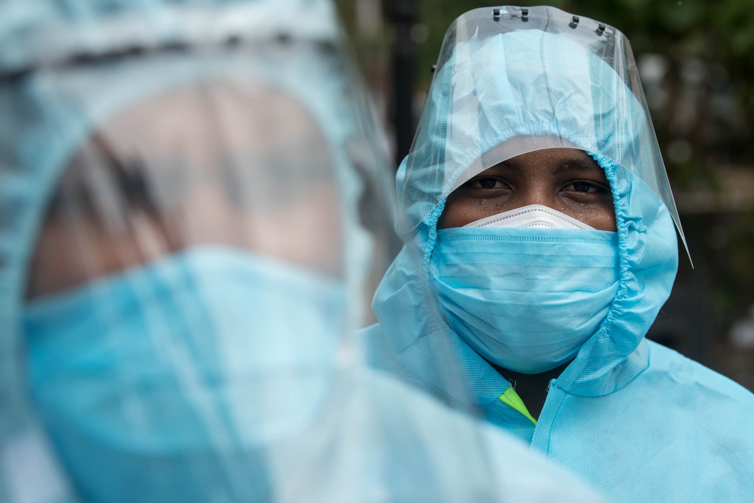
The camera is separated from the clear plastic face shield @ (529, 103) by 93.0 centimeters.
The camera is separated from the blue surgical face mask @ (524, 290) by 88.7 centimeters.
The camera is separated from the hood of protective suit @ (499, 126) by 92.8 centimeters.
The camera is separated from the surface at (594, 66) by 94.6 centimeters.
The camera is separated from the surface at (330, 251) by 64.3 centimeters.
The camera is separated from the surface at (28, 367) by 60.4 centimeters.
